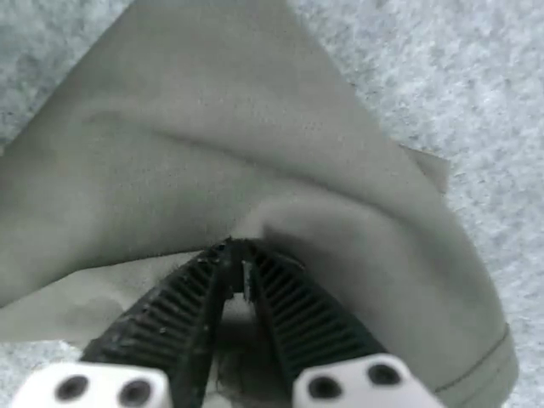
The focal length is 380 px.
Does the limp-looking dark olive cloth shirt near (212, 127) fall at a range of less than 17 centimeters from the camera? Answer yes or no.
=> yes
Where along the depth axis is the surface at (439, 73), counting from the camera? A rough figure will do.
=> 13 centimeters
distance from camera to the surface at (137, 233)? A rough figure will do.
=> 15 centimeters
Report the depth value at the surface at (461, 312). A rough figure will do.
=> 16 centimeters
